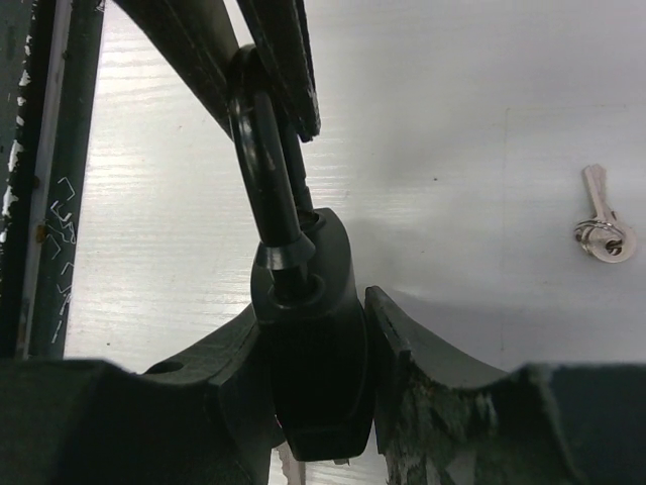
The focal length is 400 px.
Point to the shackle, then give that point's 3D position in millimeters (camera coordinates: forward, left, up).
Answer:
(260, 163), at (73, 12, 15)

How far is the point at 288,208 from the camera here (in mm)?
78

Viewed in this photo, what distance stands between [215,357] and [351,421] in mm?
40

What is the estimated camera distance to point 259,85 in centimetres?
7.3

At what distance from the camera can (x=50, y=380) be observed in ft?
0.109

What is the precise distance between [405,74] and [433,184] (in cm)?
4.8

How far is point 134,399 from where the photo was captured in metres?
0.042

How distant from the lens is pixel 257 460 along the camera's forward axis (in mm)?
95

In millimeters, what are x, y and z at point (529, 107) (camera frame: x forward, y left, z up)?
(147, -76, 52)

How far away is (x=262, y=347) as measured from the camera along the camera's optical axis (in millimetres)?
97

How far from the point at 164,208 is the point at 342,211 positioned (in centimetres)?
8.3

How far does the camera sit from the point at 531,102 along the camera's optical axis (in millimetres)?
147

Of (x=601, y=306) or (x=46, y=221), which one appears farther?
(x=46, y=221)

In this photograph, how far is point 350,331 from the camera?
0.309 feet

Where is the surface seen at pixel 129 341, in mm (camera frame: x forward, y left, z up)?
(176, 88, -42)

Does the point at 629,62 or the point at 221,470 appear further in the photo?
the point at 629,62

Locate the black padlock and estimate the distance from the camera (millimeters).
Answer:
[314, 388], 95 millimeters

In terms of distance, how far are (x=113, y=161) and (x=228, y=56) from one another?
0.144 m

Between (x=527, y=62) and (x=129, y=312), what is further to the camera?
(x=129, y=312)
